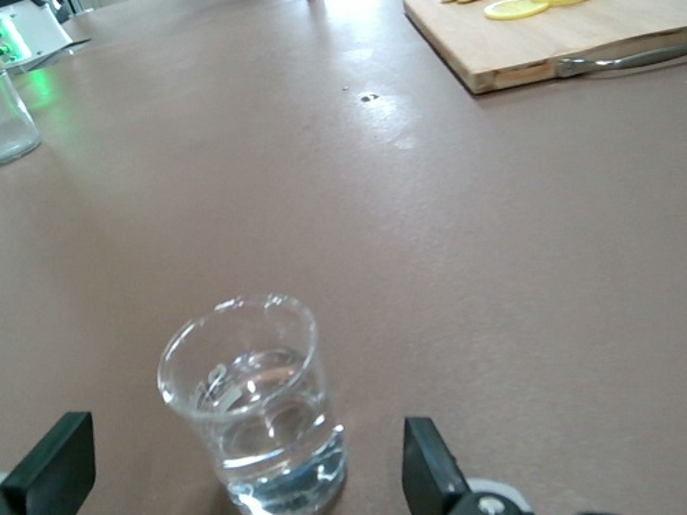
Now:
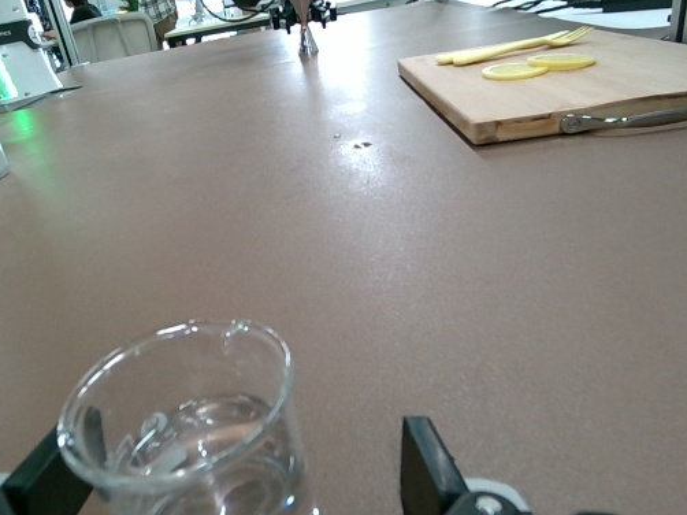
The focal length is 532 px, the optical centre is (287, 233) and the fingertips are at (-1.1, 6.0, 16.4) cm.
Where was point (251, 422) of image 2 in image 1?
[288, 365]
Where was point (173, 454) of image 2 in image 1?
[232, 392]
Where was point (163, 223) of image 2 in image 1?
[193, 189]
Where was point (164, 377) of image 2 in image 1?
[222, 339]
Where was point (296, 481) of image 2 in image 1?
[324, 407]
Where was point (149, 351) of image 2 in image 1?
[210, 322]
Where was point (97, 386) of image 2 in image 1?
[178, 350]
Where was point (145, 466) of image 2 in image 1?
[214, 401]
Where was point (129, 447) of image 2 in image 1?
[202, 390]
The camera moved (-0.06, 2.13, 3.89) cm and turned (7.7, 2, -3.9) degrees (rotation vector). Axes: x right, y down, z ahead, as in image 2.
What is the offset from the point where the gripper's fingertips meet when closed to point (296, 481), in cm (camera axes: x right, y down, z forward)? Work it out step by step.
In image 1: (324, 407)
Lens distortion: small, but the point shifts too little to triangulate reliably
Depth ≈ 14.4 cm
Right of the camera = (x - centre x) × depth / focal length = (296 - 287) × 14.4 / 532 = 0.2 cm
Down from the camera = (y - centre y) × depth / focal length = (481 - 233) × 14.4 / 532 = 6.7 cm
Offset = (right, down, depth) - fingertips = (0.2, 6.7, 14.4) - (-1.1, 6.0, 16.4) = (1.3, 0.7, -2.0) cm
Between the fingers? yes
